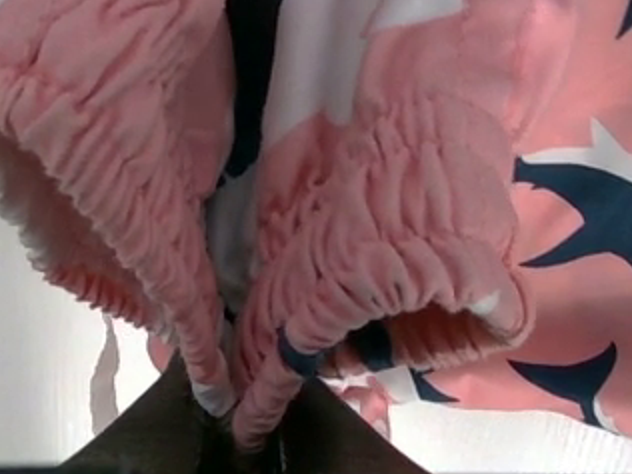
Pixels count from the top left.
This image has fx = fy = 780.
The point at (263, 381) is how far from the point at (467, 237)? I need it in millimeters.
Around 29 mm, point to point.
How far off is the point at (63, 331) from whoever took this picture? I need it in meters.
Looks like 0.323 m.
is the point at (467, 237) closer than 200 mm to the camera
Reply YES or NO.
YES
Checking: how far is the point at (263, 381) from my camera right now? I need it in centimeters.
About 9.3 cm from the camera.
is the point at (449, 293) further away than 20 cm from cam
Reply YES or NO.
NO
